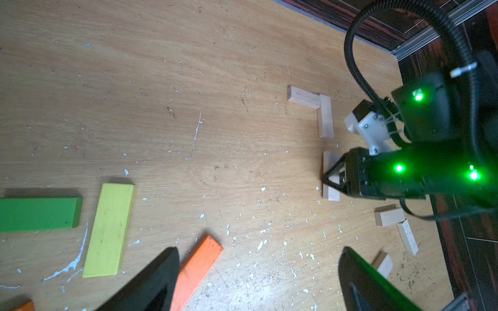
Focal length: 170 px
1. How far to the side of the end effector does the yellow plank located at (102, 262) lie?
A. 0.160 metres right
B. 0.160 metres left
B
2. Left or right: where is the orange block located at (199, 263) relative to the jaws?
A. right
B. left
B
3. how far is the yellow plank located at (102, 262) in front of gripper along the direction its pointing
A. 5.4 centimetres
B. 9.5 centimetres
A
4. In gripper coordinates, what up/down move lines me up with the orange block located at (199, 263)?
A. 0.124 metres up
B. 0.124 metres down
B
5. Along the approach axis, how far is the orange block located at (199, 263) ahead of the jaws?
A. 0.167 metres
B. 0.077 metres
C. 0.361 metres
B
